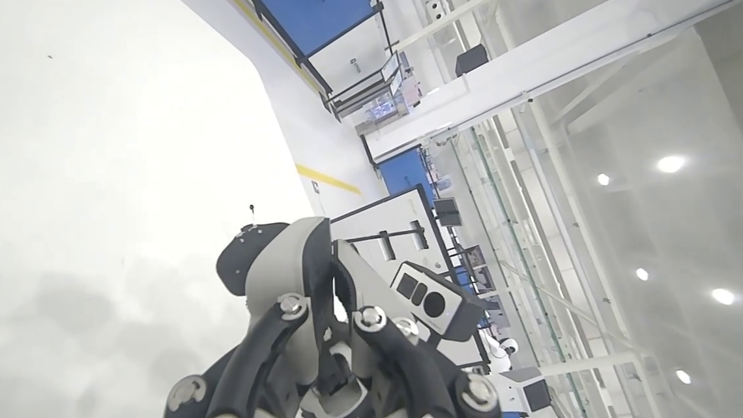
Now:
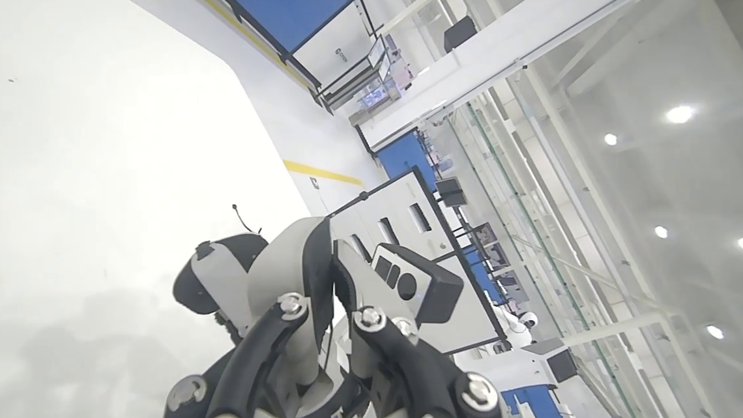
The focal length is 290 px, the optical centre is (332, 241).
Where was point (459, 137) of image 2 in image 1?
[459, 159]
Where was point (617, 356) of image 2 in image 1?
[589, 390]
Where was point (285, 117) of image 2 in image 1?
[293, 118]
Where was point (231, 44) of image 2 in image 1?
[248, 40]
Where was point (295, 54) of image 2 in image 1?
[311, 58]
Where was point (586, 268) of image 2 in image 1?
[568, 301]
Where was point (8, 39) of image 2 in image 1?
[48, 13]
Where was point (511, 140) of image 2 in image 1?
[509, 168]
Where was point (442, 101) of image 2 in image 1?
[448, 122]
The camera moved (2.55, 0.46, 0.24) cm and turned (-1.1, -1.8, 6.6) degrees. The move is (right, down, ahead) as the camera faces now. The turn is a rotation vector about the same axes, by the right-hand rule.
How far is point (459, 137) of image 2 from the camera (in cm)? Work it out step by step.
Same point in image 1: (459, 159)
Lens distortion: small
Corrected for the turn = (459, 159) rotated by (1.1, 1.8, -6.6) degrees = (460, 137)
Disparity in x = 460 - 459 = 1 px, too small to triangulate
Estimated depth ≈ 457.2 cm
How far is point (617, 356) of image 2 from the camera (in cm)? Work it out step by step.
Same point in image 1: (589, 390)
Lens distortion: small
Corrected for the turn = (589, 390) rotated by (1.1, 1.8, -6.6) degrees = (619, 356)
Disparity in x = 619 - 617 = 2 px, too small to triangulate
Estimated depth ≈ 392.9 cm
